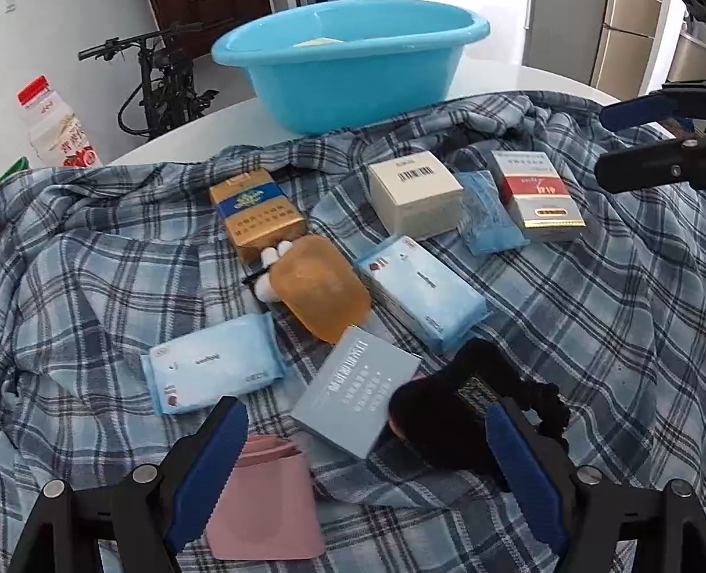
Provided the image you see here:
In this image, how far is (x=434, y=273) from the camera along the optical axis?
0.708ft

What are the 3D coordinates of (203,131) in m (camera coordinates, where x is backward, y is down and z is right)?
(-0.421, -0.211, -0.203)

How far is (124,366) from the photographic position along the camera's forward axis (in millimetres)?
202

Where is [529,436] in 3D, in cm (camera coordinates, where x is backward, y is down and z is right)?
(-8.3, 4.1, 4.8)

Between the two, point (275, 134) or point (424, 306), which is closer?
point (424, 306)

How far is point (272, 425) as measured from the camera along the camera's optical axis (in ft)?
0.632

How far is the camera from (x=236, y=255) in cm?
26.7

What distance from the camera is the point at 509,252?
24.6cm

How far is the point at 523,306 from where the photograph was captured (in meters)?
0.217

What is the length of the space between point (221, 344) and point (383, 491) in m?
0.120

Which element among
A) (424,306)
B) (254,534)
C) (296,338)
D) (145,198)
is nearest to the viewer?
(254,534)

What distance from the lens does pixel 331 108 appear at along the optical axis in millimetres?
308

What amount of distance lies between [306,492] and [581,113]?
47.1 centimetres

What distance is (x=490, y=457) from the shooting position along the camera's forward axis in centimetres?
14.0

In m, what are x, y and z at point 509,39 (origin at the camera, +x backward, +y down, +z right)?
(-1.461, -1.360, 0.825)

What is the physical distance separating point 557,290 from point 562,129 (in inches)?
7.96

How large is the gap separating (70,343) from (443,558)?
11.13 inches

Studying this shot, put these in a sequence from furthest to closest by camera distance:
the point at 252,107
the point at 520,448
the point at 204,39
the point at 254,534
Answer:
the point at 204,39 → the point at 252,107 → the point at 254,534 → the point at 520,448

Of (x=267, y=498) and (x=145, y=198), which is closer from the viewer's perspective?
(x=267, y=498)

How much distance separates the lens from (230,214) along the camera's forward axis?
0.852 ft

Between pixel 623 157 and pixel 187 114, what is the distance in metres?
1.935

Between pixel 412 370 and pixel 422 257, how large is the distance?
2.97 inches

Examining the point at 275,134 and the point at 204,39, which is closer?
the point at 275,134
